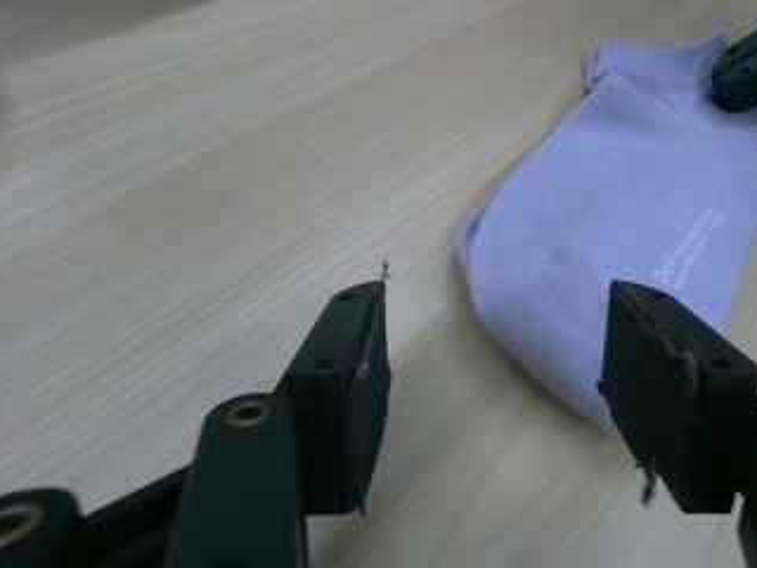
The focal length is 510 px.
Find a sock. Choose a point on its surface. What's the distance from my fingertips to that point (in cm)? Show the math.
Where the fingertips would meet: pixel (503, 313), depth ≈ 11.2 cm
Sock: pixel (639, 197), depth ≈ 17.7 cm
Ahead = object depth - fingertip depth = 17.7 - 11.2 = 6.5 cm
Right of the fingertips ≈ 5.3 cm
Down from the fingertips ≈ -3.6 cm
Total distance = √(ahead² + right² + down²) = √(6.5² + 5.3² + (-3.6)²) = 9.1 cm
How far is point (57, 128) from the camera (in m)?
0.139
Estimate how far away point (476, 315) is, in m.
0.145
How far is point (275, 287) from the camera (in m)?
0.134
